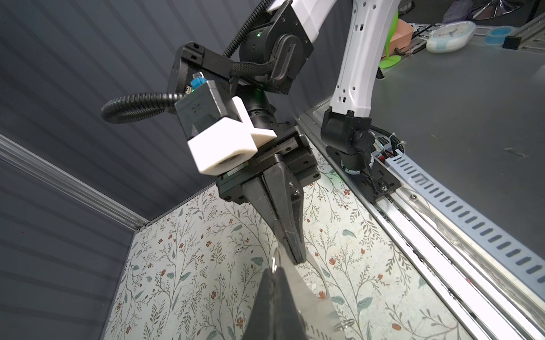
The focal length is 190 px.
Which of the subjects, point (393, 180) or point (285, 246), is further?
point (393, 180)

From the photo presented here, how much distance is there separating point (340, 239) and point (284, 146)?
27.2 cm

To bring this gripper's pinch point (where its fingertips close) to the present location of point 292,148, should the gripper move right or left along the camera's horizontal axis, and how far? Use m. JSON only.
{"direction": "right", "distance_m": 0.020}

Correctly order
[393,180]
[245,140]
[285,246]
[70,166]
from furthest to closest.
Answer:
[70,166]
[393,180]
[285,246]
[245,140]

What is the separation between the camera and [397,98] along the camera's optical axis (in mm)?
537

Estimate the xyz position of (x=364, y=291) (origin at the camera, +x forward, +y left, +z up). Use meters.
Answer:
(0.308, -0.148, -0.184)

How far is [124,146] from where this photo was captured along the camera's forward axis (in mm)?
597

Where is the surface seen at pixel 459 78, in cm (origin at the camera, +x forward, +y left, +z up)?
(48.3, -47.3, 21.9)

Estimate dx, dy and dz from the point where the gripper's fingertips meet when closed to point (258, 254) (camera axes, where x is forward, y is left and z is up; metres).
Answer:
(0.339, 0.031, -0.128)

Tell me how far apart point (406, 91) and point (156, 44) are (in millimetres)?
674

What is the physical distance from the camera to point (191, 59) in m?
0.182

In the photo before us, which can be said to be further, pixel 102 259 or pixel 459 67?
pixel 102 259

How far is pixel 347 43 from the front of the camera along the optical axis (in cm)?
33.1

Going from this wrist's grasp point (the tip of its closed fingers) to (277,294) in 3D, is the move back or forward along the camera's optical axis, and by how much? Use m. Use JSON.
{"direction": "back", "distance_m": 0.019}

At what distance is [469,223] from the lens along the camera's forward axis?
0.301 meters

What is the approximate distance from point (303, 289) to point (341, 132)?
0.291 meters

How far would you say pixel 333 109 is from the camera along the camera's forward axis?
360mm

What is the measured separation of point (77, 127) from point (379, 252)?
0.798 m

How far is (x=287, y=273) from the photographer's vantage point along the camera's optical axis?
4.22 inches

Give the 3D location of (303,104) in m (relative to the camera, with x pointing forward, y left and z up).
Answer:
(0.682, -0.109, 0.219)

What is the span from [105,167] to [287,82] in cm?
69.0

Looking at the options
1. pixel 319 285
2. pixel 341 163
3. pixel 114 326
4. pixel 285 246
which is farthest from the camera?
pixel 114 326

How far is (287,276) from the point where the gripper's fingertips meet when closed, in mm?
15

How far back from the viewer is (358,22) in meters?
0.308

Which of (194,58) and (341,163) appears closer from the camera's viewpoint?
(194,58)

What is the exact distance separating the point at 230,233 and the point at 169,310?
209 millimetres

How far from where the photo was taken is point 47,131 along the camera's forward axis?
1.711ft
